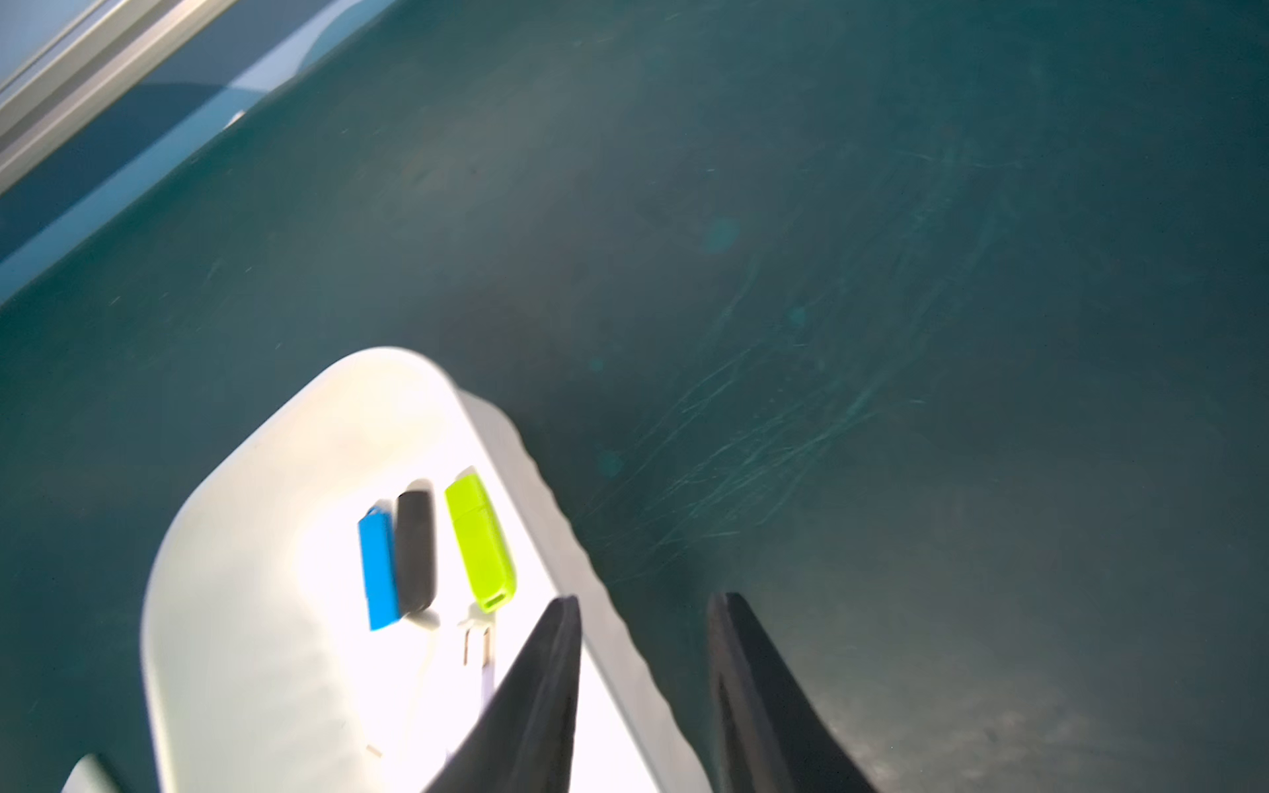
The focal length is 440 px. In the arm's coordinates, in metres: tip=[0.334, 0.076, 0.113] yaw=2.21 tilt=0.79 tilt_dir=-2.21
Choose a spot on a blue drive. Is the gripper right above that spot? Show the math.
Blue drive: pixel (377, 524)
Spot straight below the gripper: (704, 578)
Error right in the picture ≈ -0.170 m
Error up in the picture ≈ 0.019 m
Picture right, in the arm's axes = (cos(yaw), sin(yaw)) = (cos(2.21), sin(2.21)) = (-0.597, 0.803)
Picture up, in the arm's axes = (-sin(yaw), cos(yaw)) = (-0.803, -0.597)
Move = error right × picture right + error up × picture up = -0.170 × (-0.597, 0.803) + 0.019 × (-0.803, -0.597) = (0.086, -0.148) m
Target = tip + move = (0.334, 0.076) + (0.086, -0.148) = (0.420, -0.072) m
Length of the move = √(0.086² + (-0.148)²) = 0.171 m
Lined up (within 0.02 m)? 0.171 ≥ 0.02, so no
